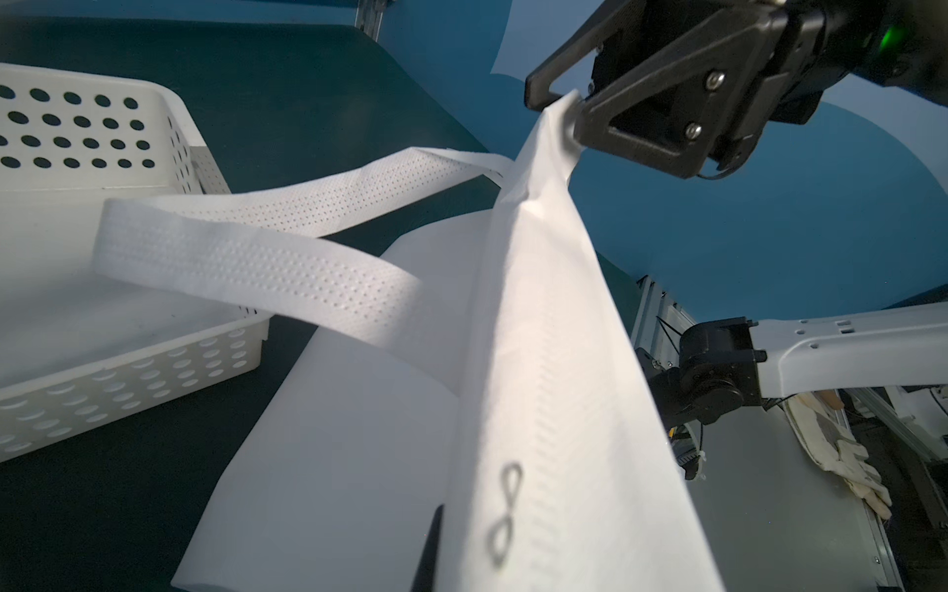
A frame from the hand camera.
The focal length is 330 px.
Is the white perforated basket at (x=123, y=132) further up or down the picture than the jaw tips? Up.
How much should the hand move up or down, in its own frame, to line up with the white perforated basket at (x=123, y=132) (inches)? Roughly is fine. Up by 4 inches.
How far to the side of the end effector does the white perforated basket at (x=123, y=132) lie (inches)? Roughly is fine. Left by 10 inches.
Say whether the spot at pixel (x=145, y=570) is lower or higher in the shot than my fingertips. Lower.
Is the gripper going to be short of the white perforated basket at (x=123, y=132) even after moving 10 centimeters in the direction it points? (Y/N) Y.
